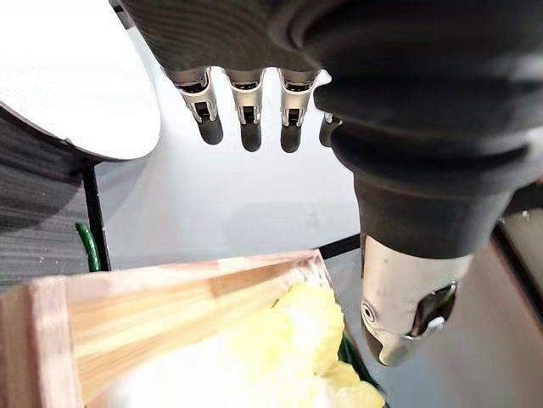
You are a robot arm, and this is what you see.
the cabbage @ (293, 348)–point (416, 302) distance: 144 millimetres
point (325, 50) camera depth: 63 millimetres
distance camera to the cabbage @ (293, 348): 219 millimetres
